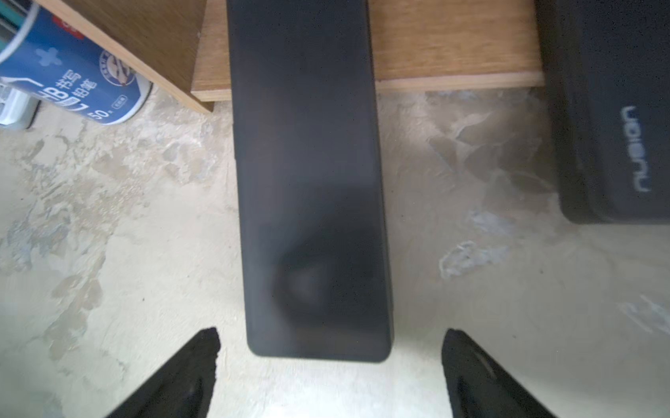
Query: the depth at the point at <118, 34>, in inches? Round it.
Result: It's 5 inches away.
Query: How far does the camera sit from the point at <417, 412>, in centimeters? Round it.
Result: The point at <417, 412> sits about 13 centimeters away.
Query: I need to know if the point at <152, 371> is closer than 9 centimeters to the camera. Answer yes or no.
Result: No
